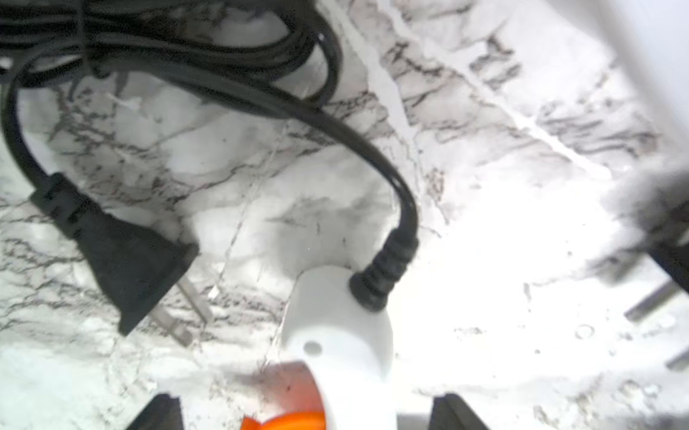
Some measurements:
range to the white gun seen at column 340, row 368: 0.11 m
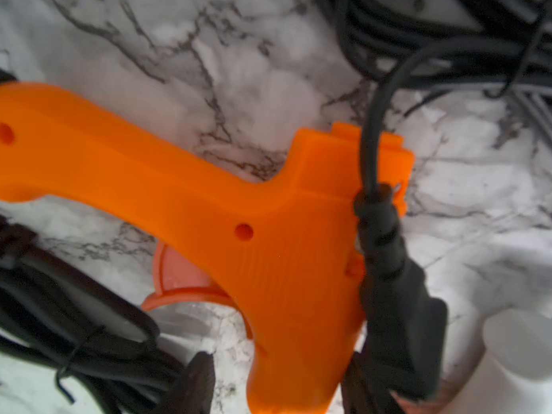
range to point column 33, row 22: 0.07 m
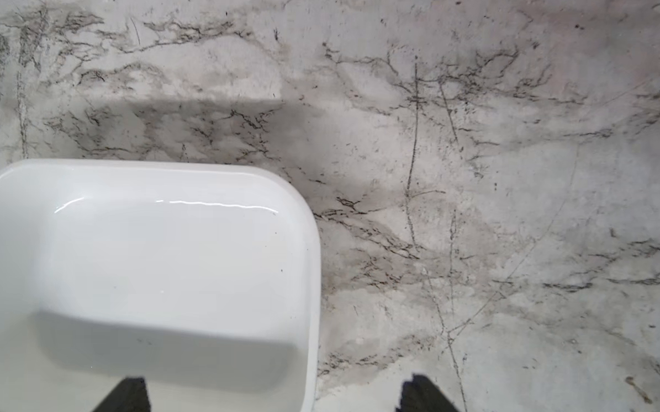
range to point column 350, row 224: 0.29 m
